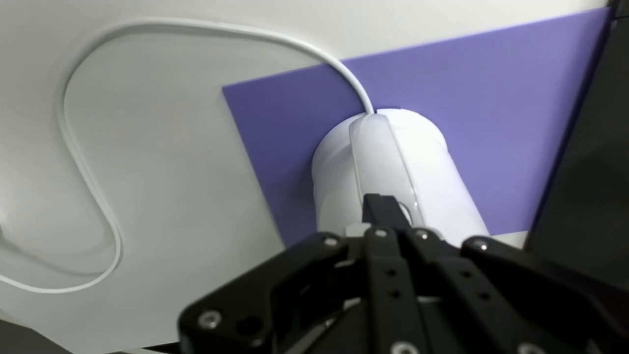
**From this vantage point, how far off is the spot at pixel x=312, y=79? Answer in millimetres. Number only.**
301

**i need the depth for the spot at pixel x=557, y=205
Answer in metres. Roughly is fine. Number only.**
0.40

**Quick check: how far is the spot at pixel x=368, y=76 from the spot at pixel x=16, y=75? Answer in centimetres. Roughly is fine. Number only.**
29

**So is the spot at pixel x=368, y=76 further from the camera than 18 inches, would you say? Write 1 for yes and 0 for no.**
0

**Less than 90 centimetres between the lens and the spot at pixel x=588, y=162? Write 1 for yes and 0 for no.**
1

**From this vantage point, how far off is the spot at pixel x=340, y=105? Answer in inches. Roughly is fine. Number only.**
12

